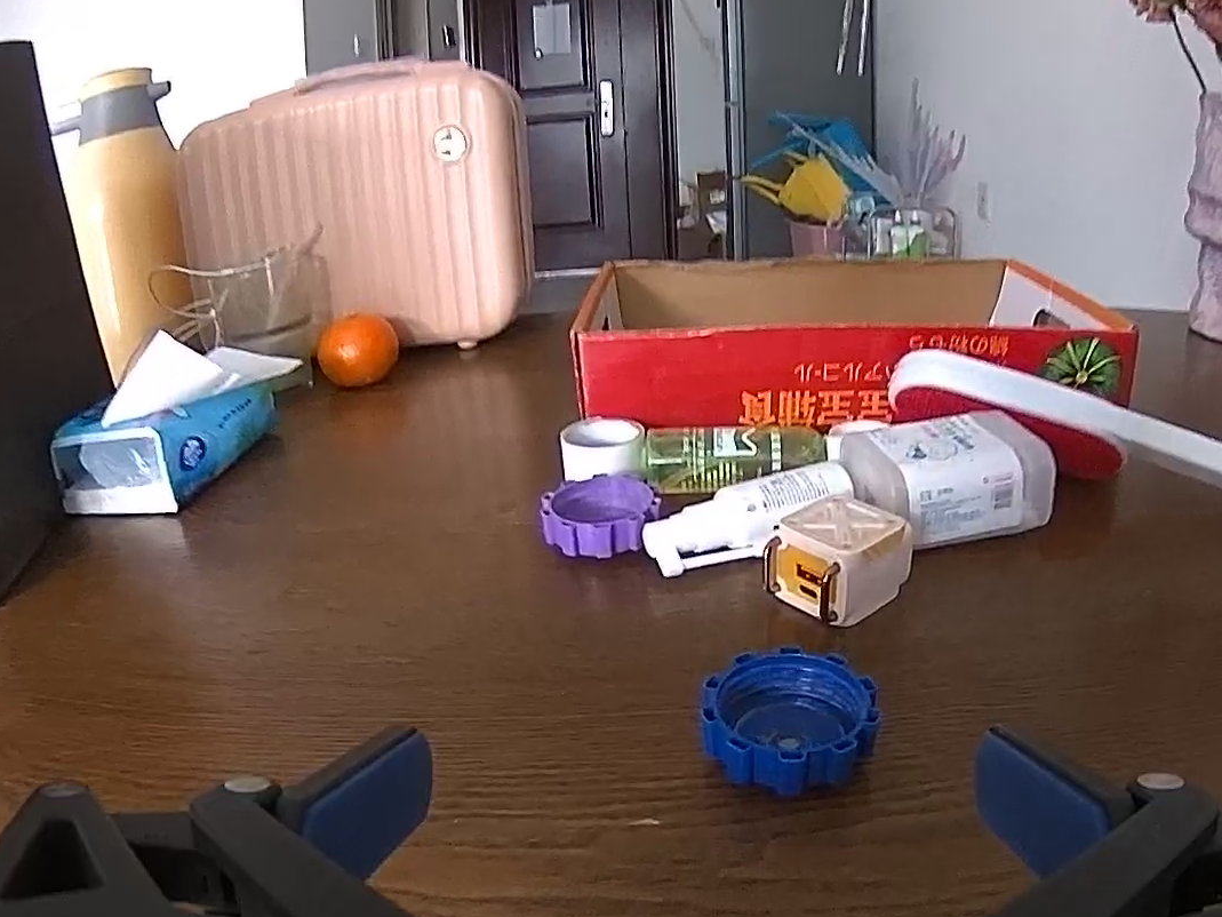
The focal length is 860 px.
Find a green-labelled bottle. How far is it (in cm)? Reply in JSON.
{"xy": [734, 453], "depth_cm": 41.1}
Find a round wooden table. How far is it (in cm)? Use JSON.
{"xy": [368, 630], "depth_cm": 32.9}
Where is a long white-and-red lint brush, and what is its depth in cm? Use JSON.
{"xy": [1100, 430], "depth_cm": 39.5}
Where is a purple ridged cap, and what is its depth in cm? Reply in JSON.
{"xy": [597, 518], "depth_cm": 39.9}
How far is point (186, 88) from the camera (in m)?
2.308
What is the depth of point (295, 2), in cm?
223.4
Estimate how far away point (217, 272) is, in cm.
56.3
